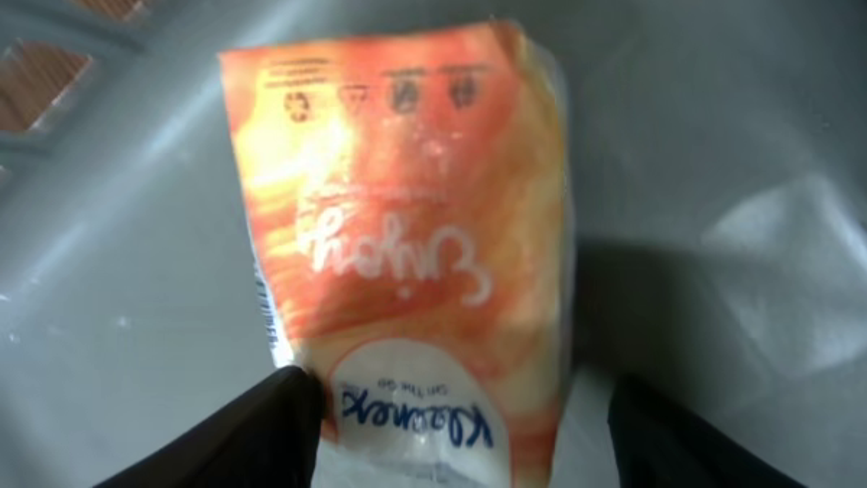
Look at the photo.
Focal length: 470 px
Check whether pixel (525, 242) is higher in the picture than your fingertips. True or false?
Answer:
true
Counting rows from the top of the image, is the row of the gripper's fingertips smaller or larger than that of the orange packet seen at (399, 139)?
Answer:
larger
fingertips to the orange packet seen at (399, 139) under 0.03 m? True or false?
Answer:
false
